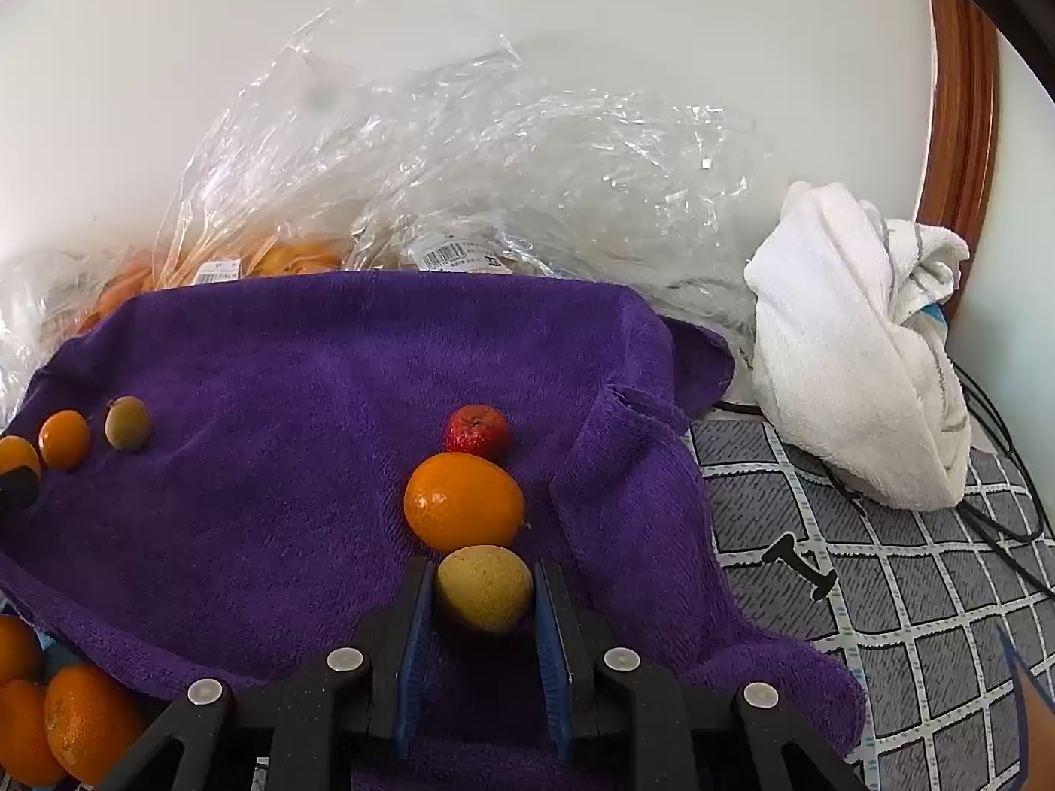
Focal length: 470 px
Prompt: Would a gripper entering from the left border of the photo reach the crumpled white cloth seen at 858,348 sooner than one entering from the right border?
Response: No.

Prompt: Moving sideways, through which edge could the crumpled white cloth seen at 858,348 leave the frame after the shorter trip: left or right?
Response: Right.

